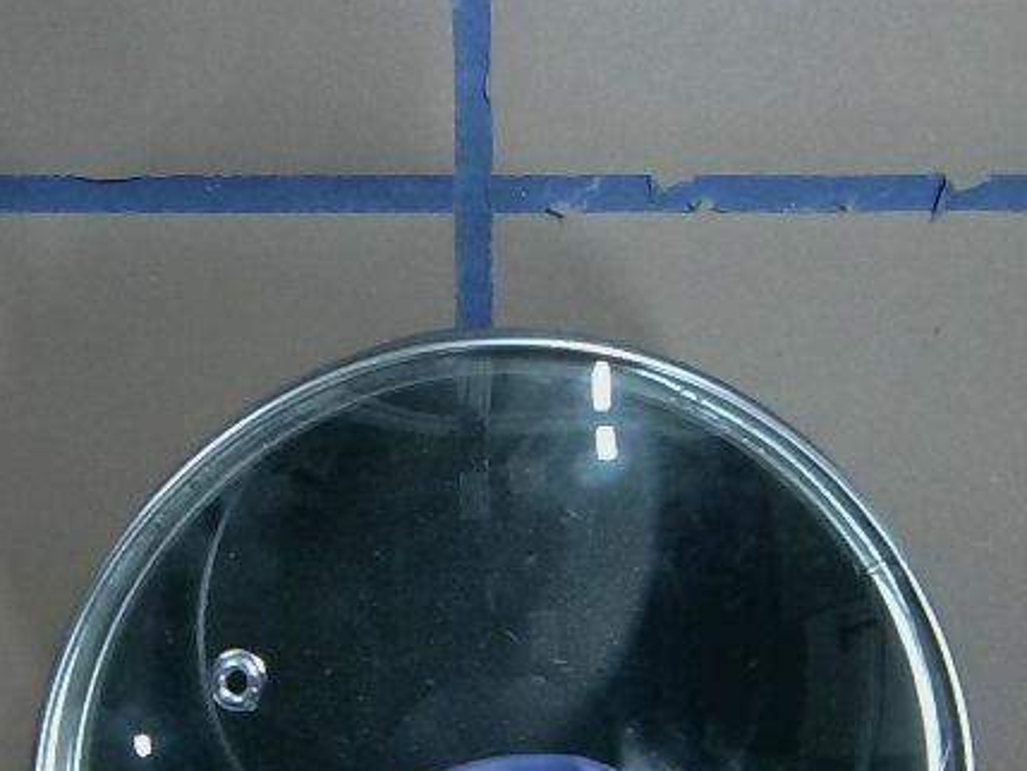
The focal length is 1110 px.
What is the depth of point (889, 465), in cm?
30.2
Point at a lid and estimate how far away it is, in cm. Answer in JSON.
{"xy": [530, 614], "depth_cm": 25.9}
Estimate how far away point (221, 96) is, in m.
0.293
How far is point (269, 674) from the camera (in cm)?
25.5
